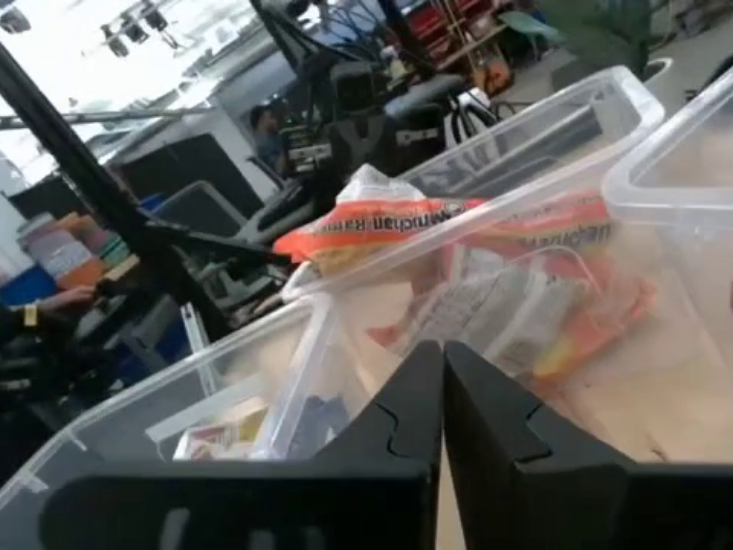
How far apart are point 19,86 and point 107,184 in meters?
0.156

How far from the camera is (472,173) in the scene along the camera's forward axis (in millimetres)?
431

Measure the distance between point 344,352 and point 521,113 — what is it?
0.249m

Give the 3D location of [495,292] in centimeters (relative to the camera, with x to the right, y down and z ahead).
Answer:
(8.0, 1.1, 30.2)

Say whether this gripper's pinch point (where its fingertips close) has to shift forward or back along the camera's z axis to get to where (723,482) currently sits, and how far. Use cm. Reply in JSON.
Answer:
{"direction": "back", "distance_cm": 7.5}

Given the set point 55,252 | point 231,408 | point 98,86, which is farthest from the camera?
point 98,86

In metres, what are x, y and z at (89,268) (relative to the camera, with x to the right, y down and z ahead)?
(-1.320, -0.032, 2.433)

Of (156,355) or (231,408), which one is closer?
(231,408)

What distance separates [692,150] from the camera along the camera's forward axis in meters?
0.211

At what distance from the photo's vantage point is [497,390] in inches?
3.08

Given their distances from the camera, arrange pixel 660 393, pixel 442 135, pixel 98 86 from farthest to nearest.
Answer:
pixel 98 86, pixel 442 135, pixel 660 393

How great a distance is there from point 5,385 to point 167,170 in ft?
13.362

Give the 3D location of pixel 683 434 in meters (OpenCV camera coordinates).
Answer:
(0.166, 0.084, 0.248)

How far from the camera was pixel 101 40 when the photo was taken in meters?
4.527

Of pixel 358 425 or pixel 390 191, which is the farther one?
pixel 390 191

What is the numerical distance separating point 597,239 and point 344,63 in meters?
0.441

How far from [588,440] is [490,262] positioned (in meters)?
0.232

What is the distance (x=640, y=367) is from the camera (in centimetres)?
30.1

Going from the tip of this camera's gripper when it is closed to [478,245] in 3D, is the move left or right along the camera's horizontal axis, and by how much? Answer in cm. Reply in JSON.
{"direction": "right", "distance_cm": 4.7}

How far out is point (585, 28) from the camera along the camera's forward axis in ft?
1.753

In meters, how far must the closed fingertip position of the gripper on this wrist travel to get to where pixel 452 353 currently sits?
0.013

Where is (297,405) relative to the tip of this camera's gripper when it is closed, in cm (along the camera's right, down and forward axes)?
(-4.6, 3.5, 10.1)

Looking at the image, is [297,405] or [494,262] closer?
[297,405]

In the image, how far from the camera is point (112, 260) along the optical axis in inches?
105.07

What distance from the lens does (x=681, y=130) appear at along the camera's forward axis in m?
0.211

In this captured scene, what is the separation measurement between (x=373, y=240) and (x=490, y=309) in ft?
0.283

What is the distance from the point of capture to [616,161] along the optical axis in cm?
22.5
